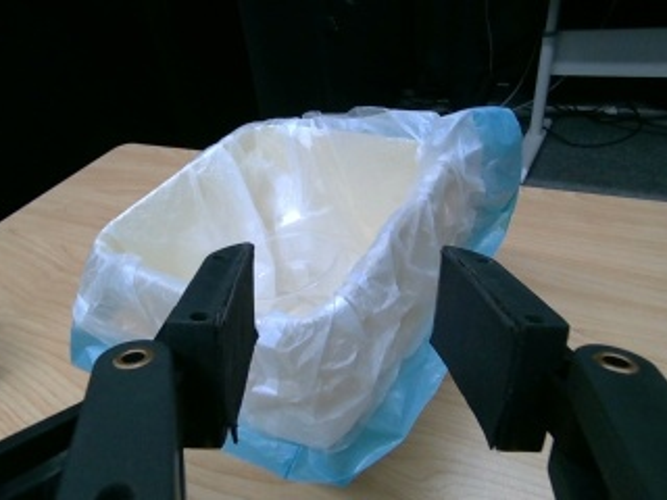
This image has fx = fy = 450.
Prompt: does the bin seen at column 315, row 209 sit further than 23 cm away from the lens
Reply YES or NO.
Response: YES

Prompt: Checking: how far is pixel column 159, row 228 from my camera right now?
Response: It's about 27.1 cm away.

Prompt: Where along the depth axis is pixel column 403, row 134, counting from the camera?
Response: Pixel column 403, row 134 sits about 26.9 cm away.

